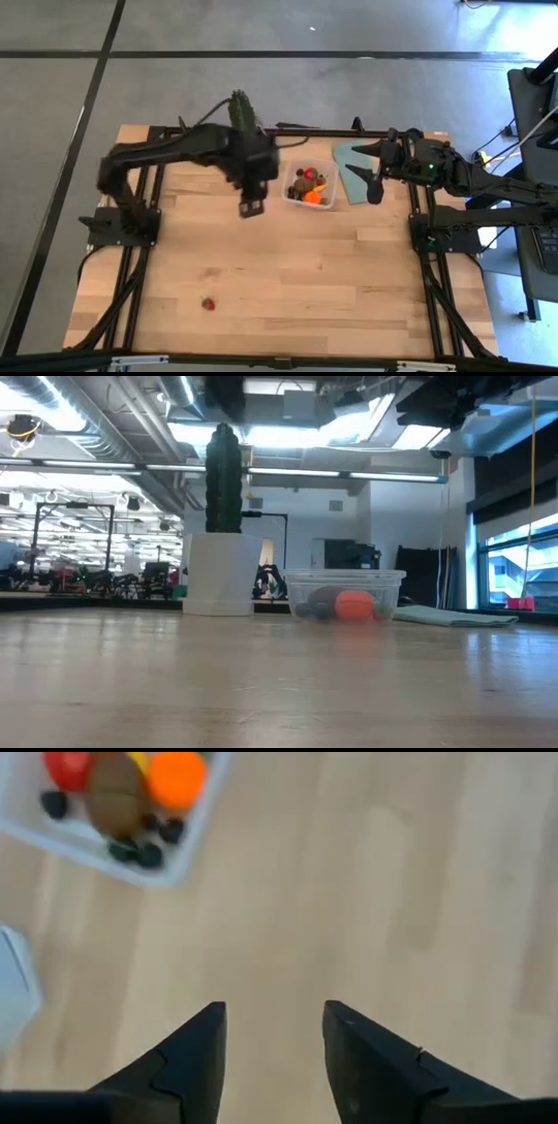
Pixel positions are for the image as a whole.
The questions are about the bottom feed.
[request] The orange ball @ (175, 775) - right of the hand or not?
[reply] nope
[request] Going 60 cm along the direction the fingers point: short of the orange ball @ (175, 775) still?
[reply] nope
